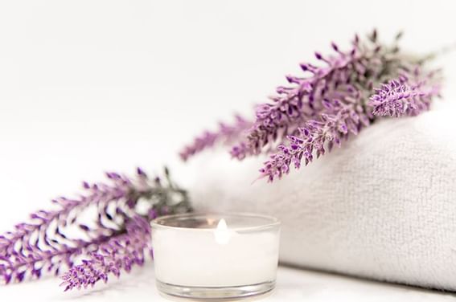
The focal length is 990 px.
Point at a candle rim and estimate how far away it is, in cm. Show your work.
Pixel: (248, 228)
Endpoints: (150, 222), (281, 222)
Span in pixels = 281 - 150 = 131 px
Physical span: about 5.6 cm
Distance = focal length * physical span / span in pixels = 990 * 5.6 / 131 = 42.3 cm
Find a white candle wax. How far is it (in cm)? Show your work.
Pixel: (216, 251)
Endpoints: (154, 256), (277, 246)
Span in pixels = sqrt((277 - 154)^2 + (256 - 246)^2) = 123 px
Physical span: about 5.1 cm
Distance = focal length * physical span / span in pixels = 990 * 5.1 / 123 = 41.0 cm
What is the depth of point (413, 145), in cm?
41.6
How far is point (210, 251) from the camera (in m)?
0.405
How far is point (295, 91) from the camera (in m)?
0.425
